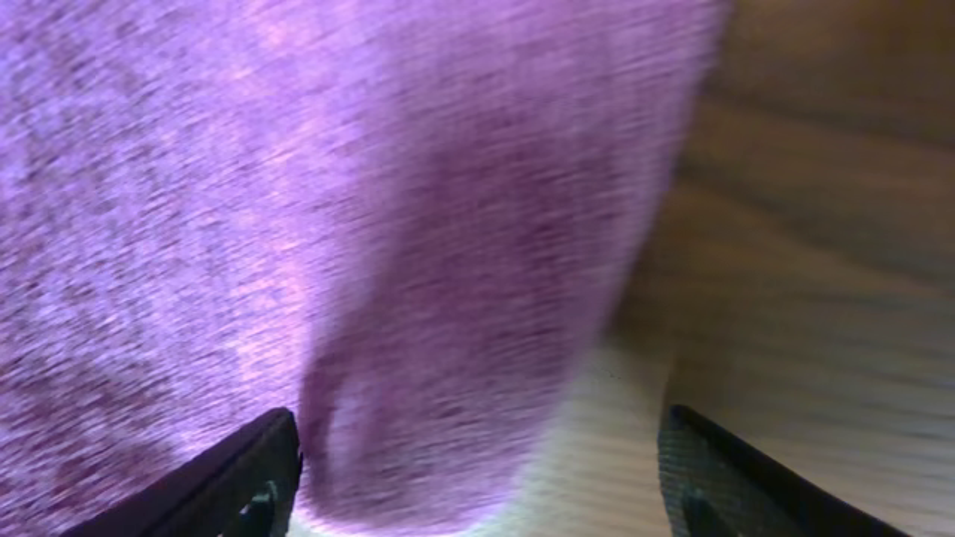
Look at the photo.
Give the along-axis distance from the fingertip plane to the purple cloth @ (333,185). No need to be exact. Reply in plain English.
Answer: For the fingertips to be even with the purple cloth, the arm must advance 2 cm.
What's the horizontal offset of the purple cloth from the tool tip in this view? No need to be exact. Reply in plain English.
Answer: The lateral move that lines the hand up with the purple cloth is 3 cm left.
In the camera on the hand, the purple cloth is how much up or down from the gripper center line? No need to be exact. Reply in plain English.
Answer: In the wrist camera image, the vertical offset of the purple cloth from the gripper's pointing line is 5 cm up.
